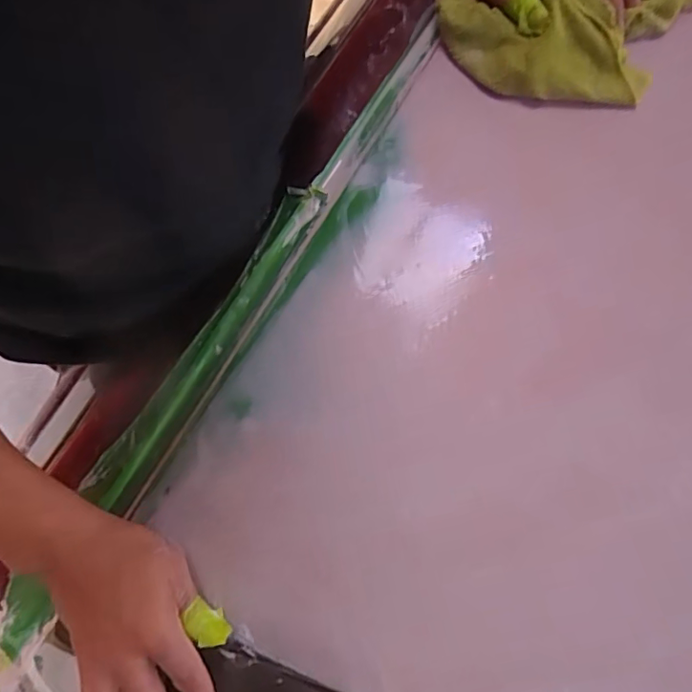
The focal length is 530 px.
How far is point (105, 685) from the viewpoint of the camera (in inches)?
13.90

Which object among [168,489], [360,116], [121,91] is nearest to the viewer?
[121,91]

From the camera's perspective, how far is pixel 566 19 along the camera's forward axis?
0.416 m

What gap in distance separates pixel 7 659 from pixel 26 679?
0.071ft

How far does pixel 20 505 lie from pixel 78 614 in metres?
0.079

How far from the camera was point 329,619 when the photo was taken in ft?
1.293

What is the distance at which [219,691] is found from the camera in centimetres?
36.5

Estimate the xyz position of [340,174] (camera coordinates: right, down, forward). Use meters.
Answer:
(-0.004, -0.144, 0.449)

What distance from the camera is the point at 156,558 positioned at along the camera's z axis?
0.363m

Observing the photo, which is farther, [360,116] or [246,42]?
[360,116]

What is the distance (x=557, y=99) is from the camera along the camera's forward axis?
1.437ft

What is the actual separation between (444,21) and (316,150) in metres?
0.152

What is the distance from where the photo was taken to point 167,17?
0.356m

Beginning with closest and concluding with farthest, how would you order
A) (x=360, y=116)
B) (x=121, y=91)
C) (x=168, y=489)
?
(x=121, y=91), (x=168, y=489), (x=360, y=116)

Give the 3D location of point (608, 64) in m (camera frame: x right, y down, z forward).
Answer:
(0.212, -0.227, 0.425)

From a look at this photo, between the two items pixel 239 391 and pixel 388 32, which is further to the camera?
pixel 388 32

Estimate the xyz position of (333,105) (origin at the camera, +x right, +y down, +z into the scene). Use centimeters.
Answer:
(-1.1, -21.0, 46.5)

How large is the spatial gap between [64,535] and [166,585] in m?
0.073

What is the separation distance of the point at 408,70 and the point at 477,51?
60 millimetres

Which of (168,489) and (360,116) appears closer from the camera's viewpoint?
(168,489)

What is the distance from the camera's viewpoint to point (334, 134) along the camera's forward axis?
17.97 inches

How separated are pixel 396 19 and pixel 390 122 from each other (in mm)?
105

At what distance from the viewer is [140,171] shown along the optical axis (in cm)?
38.5
